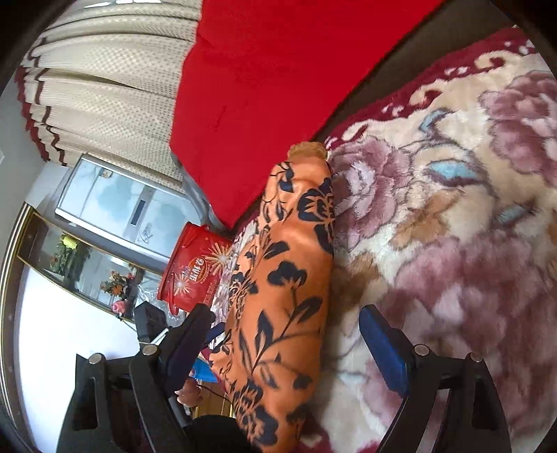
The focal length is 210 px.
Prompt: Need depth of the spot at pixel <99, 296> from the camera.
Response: 120.6 cm

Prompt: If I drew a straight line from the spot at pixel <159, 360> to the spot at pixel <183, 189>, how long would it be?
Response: 147.5 cm

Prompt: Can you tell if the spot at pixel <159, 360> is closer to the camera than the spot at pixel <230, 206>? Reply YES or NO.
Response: YES

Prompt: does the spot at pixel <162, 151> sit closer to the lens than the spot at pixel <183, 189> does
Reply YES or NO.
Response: YES

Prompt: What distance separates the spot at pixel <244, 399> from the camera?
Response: 14.4 cm

